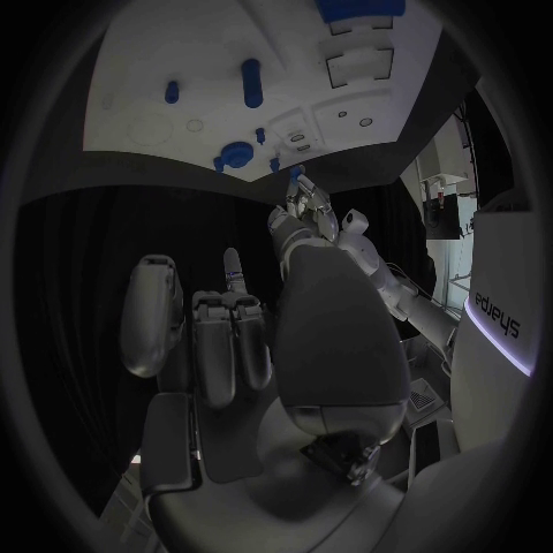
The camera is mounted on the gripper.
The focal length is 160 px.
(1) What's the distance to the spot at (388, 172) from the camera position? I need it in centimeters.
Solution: 41.4 centimeters, roughly.
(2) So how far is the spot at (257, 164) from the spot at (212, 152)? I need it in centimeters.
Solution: I get 12.0 centimeters.
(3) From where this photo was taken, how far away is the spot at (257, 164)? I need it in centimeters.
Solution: It's roughly 32.4 centimeters from the lens.
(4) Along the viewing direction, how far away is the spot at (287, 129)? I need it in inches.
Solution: 8.1 inches.
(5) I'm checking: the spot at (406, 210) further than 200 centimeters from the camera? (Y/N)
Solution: N
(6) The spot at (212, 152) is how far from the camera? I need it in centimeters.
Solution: 23.4 centimeters from the camera.
